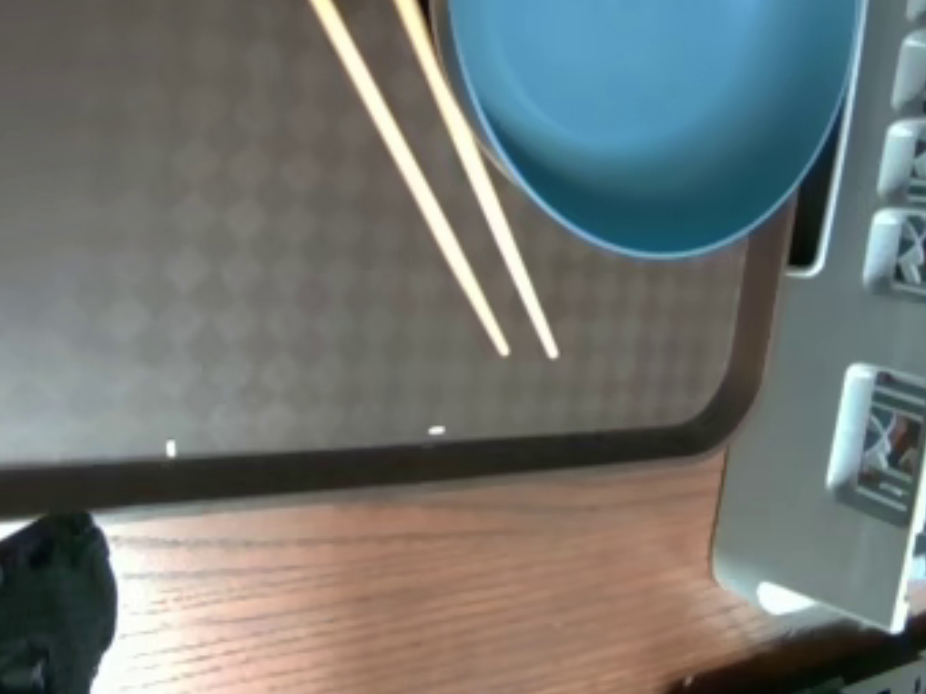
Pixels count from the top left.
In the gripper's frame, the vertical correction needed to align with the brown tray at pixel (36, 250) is 5 cm down.
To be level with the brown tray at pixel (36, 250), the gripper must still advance 17 cm.
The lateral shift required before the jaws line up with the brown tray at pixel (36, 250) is 14 cm to the left.
